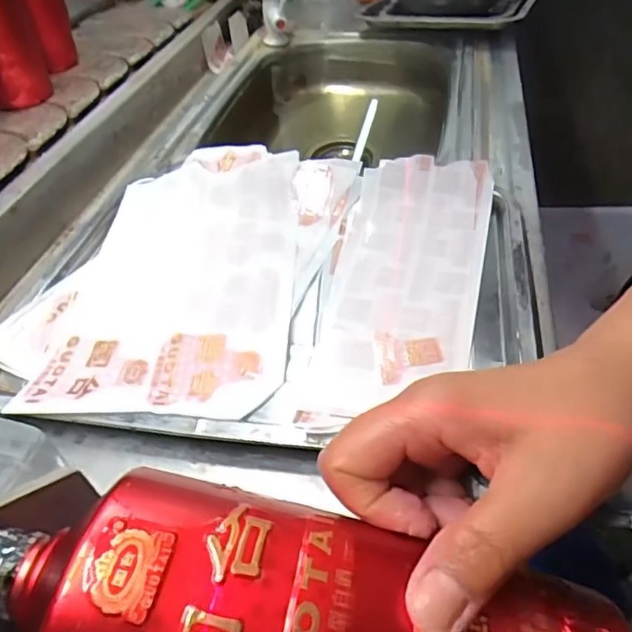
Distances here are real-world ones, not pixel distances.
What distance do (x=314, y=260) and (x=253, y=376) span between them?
0.422 ft

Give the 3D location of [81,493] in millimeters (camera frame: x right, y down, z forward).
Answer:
(-103, 77, 262)

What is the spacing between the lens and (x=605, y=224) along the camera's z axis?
1200 mm

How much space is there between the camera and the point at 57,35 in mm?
747

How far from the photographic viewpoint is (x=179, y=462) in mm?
363

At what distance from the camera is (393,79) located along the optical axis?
906 millimetres

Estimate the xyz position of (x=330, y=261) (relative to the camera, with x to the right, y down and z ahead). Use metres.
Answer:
(0.013, -0.047, 0.476)

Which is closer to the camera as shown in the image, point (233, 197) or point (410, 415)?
point (410, 415)

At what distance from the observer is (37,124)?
64.5 cm

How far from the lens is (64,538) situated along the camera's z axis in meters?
0.212

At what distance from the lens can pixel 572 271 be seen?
4.000 feet

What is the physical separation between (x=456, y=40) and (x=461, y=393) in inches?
30.49

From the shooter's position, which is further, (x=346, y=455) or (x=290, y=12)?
(x=290, y=12)

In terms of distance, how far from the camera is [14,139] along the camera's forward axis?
24.90 inches

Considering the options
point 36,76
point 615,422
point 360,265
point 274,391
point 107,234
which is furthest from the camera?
point 36,76

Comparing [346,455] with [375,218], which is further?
[375,218]

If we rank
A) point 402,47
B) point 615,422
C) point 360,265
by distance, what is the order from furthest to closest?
point 402,47, point 360,265, point 615,422

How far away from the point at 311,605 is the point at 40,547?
103 mm

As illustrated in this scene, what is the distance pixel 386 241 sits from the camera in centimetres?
47.8

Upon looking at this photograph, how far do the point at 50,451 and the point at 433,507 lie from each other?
22.6cm

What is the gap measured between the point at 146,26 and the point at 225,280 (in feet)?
2.068

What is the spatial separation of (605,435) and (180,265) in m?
0.376

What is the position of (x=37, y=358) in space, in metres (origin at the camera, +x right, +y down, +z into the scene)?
(-0.202, 0.030, 0.425)
